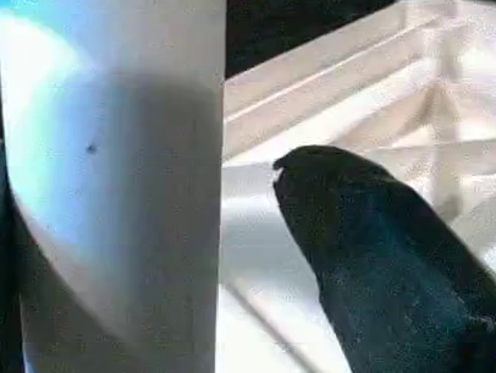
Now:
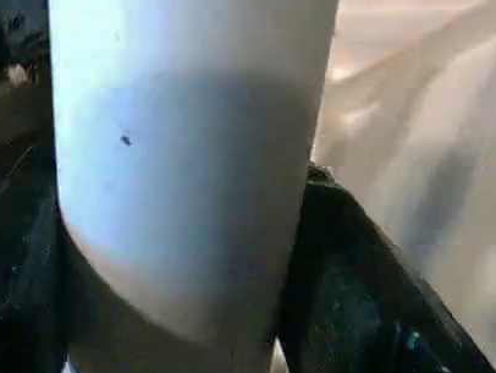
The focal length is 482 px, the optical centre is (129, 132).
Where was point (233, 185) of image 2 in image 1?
moved
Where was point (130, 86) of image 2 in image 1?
moved
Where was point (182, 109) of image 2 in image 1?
moved
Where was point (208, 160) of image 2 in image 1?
moved
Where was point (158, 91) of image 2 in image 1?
moved
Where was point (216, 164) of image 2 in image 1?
moved
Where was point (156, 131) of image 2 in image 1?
moved
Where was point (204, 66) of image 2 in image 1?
moved
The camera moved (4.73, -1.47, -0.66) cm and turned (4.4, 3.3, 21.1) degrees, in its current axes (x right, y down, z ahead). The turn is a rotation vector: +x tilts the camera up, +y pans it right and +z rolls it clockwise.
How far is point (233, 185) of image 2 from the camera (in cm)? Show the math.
In image 1: it moved, so can't triangulate
Depth ~ 6.7 cm
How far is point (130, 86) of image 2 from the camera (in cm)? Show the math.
In image 1: it moved, so can't triangulate
Depth ~ 6.3 cm
